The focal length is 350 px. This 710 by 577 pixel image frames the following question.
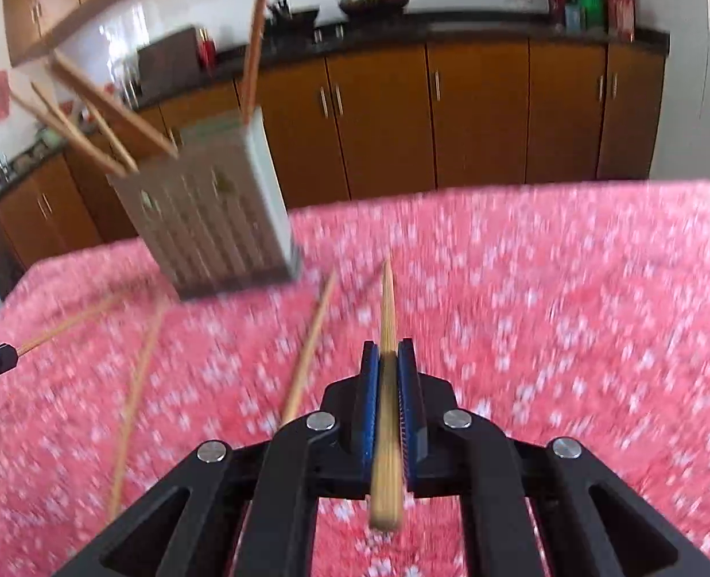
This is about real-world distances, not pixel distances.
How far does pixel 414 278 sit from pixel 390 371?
7.50 inches

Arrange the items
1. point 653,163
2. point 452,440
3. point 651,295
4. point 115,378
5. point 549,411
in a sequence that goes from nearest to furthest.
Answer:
point 452,440, point 549,411, point 651,295, point 115,378, point 653,163

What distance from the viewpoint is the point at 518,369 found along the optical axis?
0.689 feet

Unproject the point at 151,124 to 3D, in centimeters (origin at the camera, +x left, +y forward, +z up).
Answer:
(94.1, 128.6, 71.1)

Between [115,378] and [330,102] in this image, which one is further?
[330,102]

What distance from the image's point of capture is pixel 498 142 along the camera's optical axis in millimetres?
1312

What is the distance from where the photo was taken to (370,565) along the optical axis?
0.462ft

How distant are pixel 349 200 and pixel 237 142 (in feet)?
4.475

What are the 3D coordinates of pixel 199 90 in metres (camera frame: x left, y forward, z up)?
(0.665, 1.197, 0.792)

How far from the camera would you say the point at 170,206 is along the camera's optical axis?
9.91 inches

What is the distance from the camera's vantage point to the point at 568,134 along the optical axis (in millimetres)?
1240

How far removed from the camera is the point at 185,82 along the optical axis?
1.260m

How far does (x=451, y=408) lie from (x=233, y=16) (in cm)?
210.2

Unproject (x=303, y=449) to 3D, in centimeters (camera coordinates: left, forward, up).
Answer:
(1.1, 6.8, -3.4)

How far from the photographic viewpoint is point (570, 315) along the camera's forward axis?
23.1 cm

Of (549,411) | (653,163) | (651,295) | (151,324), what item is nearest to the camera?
(549,411)

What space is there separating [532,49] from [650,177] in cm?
97.5

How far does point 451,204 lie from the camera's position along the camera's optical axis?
37.2 cm

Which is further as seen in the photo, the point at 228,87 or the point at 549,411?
the point at 228,87

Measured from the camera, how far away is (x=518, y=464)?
5.9 centimetres

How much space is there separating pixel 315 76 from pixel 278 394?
50.68 inches

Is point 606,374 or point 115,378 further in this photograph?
point 115,378

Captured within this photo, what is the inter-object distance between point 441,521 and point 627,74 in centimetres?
174.5
